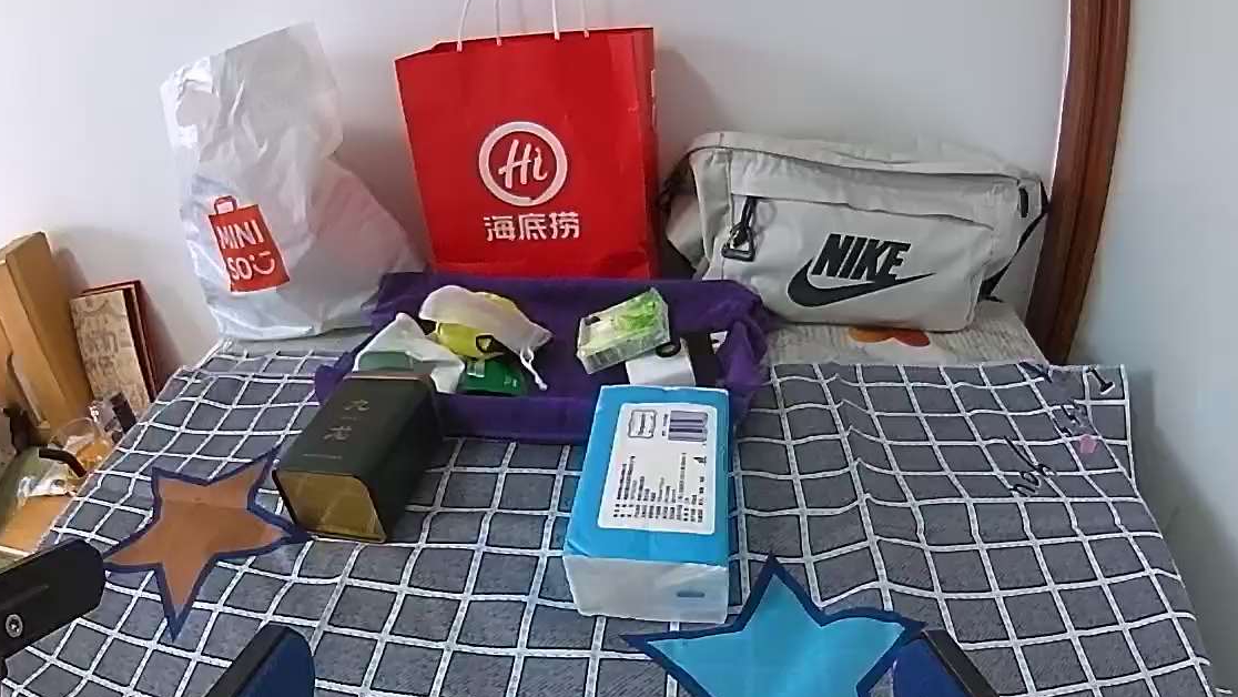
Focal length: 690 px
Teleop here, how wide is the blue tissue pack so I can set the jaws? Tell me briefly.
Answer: Around 8.9 cm across.
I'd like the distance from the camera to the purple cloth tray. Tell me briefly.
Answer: About 50.0 cm.
